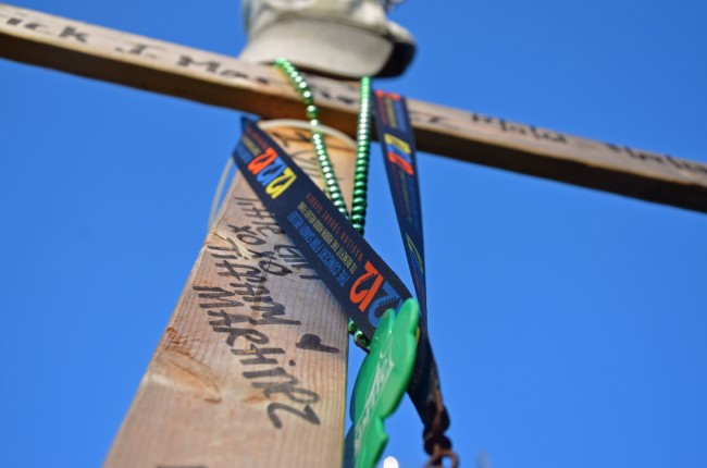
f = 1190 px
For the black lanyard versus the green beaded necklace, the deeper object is the green beaded necklace.
